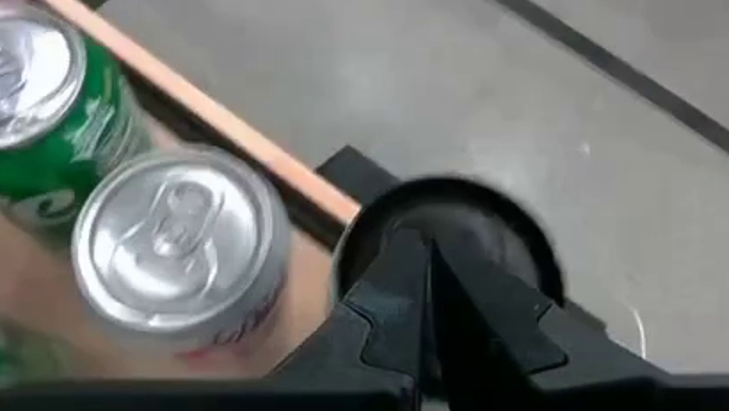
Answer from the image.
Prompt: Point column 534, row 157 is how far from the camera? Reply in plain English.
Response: I'd say 143 cm.

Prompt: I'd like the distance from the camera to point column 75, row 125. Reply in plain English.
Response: About 18 cm from the camera.

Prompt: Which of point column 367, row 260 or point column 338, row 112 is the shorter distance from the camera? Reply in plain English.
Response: That would be point column 367, row 260.

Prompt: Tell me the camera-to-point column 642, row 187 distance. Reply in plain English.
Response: Depth: 142 cm.

